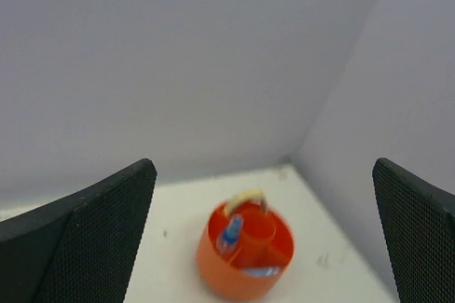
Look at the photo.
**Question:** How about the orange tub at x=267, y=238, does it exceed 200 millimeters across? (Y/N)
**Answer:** N

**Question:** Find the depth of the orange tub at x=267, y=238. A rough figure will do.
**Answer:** 59 centimeters

